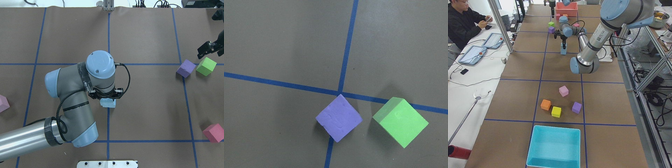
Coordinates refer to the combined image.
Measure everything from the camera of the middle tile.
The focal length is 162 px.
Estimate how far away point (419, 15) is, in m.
0.34
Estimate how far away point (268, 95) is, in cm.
34.4
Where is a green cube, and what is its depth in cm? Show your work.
Pixel: (399, 121)
Endpoints: (384, 104), (416, 135)
Span in pixels = sqrt((416 - 384)^2 + (135 - 104)^2) = 45 px
Actual span ≈ 8.1 cm
Depth = focal length * actual span / span in pixels = 162 * 8.1 / 45 = 29.2 cm
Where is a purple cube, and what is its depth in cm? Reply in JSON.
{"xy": [339, 118], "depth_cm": 28.1}
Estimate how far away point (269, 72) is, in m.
0.35
